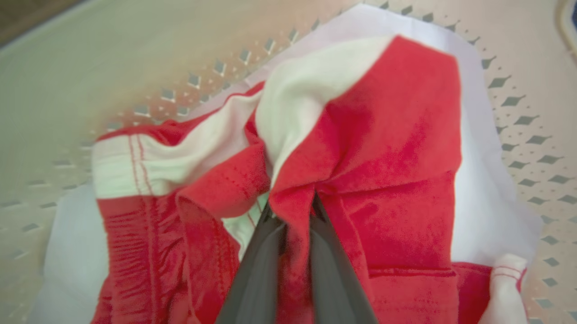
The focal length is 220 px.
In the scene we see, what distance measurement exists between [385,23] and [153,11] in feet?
0.361

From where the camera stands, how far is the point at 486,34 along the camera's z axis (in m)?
0.104

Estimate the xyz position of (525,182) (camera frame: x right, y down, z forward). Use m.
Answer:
(0.143, 0.007, 0.126)

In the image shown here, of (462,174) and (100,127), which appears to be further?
(462,174)

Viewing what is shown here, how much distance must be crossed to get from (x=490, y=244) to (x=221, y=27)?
0.193 meters

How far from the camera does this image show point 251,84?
0.116 m

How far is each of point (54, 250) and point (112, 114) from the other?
3.29 inches

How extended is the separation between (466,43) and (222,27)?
0.124 metres

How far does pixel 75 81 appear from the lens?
0.228 feet

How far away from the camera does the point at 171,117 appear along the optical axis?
0.112 meters

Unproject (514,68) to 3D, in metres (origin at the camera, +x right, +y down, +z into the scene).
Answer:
(0.113, -0.051, 0.104)

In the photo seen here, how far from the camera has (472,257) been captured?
5.22 inches

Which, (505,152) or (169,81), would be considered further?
(505,152)

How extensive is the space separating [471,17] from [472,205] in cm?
10.6

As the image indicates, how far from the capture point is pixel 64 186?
0.102 meters

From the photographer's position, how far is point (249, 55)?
0.349ft

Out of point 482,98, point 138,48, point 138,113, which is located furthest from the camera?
point 482,98

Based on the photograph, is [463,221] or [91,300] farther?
[463,221]

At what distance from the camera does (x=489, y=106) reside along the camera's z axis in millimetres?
122

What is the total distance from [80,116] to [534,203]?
0.778 ft

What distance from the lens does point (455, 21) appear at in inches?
4.28

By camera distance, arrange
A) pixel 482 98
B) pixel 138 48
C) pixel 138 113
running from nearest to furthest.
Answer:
pixel 138 48, pixel 138 113, pixel 482 98

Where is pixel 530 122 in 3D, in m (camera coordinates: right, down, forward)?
(0.128, -0.026, 0.110)
